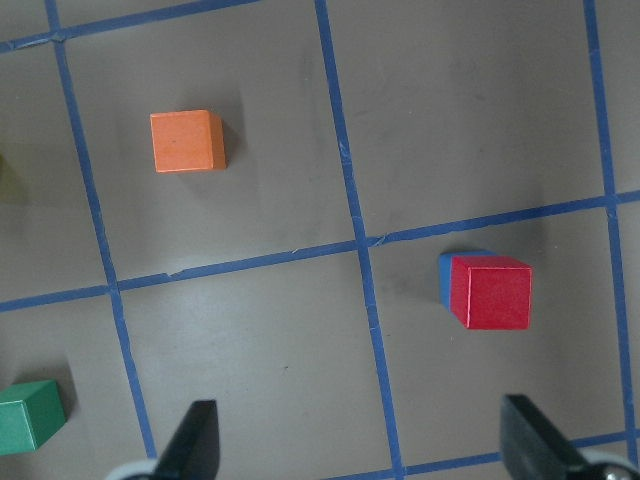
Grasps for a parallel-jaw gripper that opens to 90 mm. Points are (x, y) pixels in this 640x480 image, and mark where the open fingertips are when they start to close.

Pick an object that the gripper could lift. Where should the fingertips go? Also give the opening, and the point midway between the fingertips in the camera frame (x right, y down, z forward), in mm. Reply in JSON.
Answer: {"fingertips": [[468, 238], [502, 339]], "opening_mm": 90, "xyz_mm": [134, 41, 381]}

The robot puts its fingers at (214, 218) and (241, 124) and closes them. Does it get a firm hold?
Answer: No

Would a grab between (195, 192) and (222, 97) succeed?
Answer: Yes

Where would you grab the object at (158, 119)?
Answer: [[182, 101], [187, 188]]

